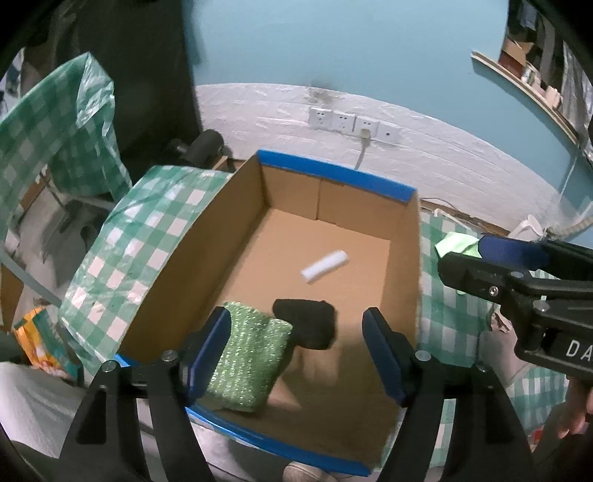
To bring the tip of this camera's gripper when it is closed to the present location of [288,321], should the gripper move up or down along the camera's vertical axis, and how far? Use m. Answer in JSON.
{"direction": "down", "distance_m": 0.041}

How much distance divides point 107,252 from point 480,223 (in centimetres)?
138.6

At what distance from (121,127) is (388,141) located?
91.7cm

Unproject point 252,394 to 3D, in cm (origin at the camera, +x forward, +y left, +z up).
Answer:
(18.7, 4.1, -14.1)

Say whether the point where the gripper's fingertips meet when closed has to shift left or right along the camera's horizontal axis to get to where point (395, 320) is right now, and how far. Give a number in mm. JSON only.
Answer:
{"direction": "right", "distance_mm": 100}

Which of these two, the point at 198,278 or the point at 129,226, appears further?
the point at 129,226

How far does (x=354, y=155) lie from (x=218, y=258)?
0.75 metres

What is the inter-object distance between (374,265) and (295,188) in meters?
0.16

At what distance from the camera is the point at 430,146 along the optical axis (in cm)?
68.1

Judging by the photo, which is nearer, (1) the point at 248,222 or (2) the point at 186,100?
(1) the point at 248,222

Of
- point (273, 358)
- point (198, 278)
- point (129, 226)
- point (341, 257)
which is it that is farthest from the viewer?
point (129, 226)

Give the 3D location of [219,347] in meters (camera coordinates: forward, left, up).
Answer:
(0.089, 0.033, -0.043)

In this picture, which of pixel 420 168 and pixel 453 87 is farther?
pixel 420 168

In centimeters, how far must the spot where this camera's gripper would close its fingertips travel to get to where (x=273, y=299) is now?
16.3

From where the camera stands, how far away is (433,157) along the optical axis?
0.71 m

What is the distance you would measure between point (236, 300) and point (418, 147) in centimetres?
82.0

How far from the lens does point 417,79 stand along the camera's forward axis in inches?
19.61

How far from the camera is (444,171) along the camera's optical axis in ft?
2.42

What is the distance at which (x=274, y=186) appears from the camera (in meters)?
0.34

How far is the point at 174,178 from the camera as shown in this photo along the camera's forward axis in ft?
1.31

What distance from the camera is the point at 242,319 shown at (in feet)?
0.68

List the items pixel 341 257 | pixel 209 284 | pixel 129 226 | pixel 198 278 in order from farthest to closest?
pixel 129 226
pixel 341 257
pixel 209 284
pixel 198 278

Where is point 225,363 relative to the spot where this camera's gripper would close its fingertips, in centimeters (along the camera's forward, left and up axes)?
(5.9, 6.5, -7.2)

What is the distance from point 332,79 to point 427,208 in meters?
0.68

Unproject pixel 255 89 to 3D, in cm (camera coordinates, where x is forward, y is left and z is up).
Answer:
(69.0, 14.8, 59.9)

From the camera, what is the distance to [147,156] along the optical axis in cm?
62.7

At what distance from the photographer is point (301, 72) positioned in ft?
1.99
